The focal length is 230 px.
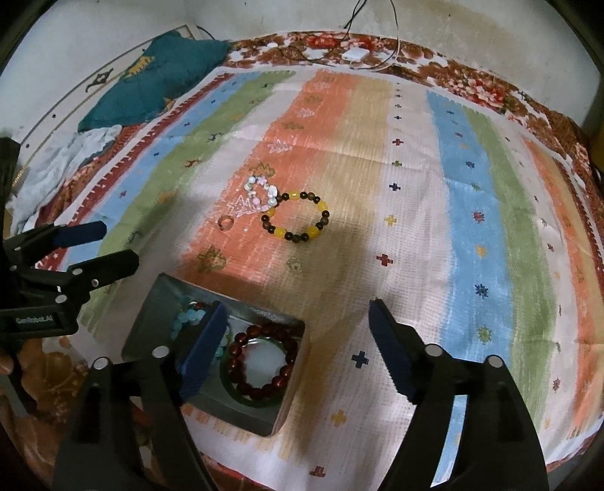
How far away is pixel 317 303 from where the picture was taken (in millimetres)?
230

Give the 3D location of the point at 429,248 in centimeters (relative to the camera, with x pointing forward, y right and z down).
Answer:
(24.9, 15.3, 0.2)

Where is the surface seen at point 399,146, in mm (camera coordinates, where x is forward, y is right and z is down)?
(347, 169, -173)

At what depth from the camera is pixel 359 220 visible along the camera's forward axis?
0.277 meters

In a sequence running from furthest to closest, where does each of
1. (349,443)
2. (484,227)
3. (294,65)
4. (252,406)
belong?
(294,65)
(484,227)
(252,406)
(349,443)

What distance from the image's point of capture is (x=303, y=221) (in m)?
0.282

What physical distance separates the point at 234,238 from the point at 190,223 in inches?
2.88

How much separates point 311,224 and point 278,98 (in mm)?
376

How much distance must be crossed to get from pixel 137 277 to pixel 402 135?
0.485 meters

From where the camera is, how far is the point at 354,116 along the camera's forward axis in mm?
405

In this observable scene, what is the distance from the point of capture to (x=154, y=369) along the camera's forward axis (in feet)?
0.198

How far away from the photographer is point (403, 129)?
1.238ft

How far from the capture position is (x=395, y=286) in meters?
0.230

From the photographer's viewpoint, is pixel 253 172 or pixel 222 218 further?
pixel 253 172

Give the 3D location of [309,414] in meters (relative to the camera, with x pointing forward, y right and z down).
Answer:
(0.165, 0.007, 0.146)

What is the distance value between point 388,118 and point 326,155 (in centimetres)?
19.4

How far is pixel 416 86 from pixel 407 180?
45.4 cm

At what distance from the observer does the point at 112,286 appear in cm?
24.2

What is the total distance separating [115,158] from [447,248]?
2.330ft

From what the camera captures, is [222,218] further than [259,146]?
No

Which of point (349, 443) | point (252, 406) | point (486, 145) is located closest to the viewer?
point (349, 443)

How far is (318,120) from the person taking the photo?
0.400m
